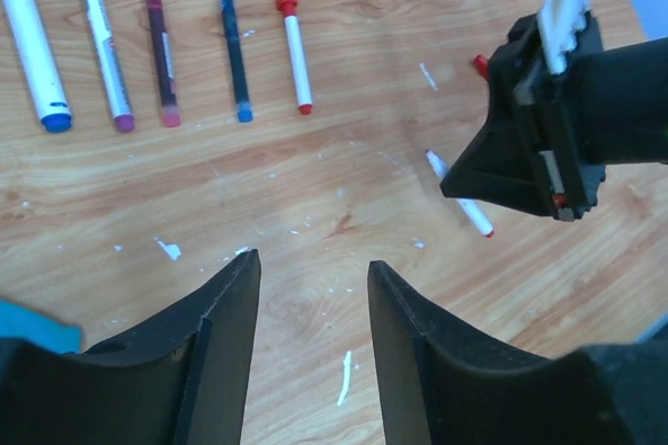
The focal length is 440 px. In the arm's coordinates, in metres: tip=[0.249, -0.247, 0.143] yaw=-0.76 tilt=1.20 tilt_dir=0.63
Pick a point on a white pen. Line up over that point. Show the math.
White pen: pixel (20, 7)
Spot straight below the gripper: (222, 296)
Gap right in the picture ≈ -0.128 m
Gap up in the picture ≈ 0.143 m
Picture right, in the arm's axes = (cos(yaw), sin(yaw)) = (cos(-0.76), sin(-0.76)) = (0.725, -0.689)
Picture up, in the arm's axes = (-sin(yaw), cos(yaw)) = (0.689, 0.725)
Move = gap right × picture right + gap up × picture up = -0.128 × (0.725, -0.689) + 0.143 × (0.689, 0.725) = (0.006, 0.192) m
Target = tip + move = (0.249, -0.247) + (0.006, 0.192) = (0.255, -0.055) m
Distance to move = √(0.006² + 0.192²) = 0.192 m
Already lined up (within 0.02 m)? 0.192 ≥ 0.02, so no
